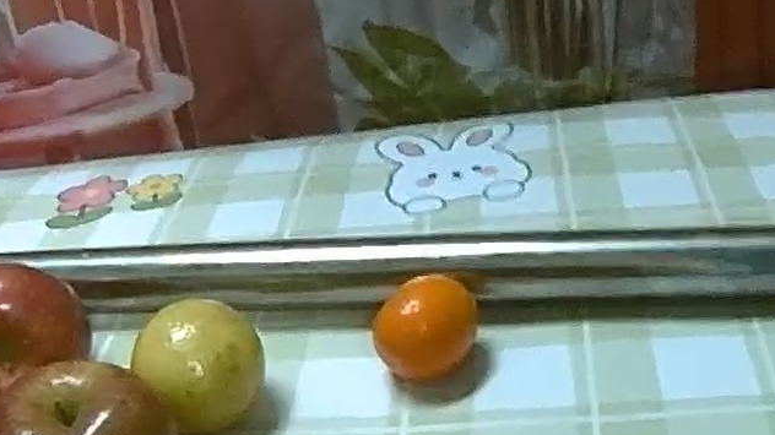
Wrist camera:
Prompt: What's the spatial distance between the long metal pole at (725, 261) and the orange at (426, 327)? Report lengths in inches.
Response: 4.7 inches

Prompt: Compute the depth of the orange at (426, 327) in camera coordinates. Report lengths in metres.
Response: 0.324 metres

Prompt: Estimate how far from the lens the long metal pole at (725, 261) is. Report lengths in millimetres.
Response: 332 millimetres

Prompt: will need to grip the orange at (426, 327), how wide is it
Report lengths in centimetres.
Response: 4.0 centimetres

